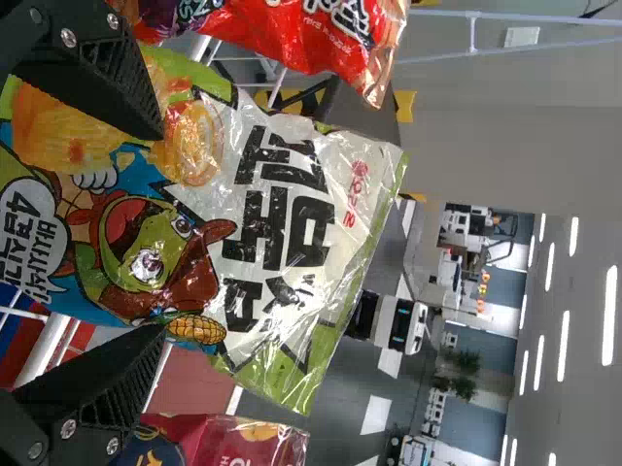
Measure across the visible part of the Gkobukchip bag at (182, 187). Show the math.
Physical size ≈ 13.4 cm
Edge pixels: (126, 324), (226, 81)
Size in the image = √((226 - 126)² + (324 - 81)²) = 263 px
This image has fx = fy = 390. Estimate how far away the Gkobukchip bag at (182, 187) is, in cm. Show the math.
Depth = focal length × physical size / size in the image = 390 × 13.4 / 263 = 19.9 cm
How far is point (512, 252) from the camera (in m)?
6.78
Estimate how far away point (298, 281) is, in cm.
19.7
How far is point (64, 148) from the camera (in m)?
0.18
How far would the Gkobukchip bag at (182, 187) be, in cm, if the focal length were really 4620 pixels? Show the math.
Depth = focal length × physical size / size in the image = 4620 × 13.4 / 263 = 235.4 cm
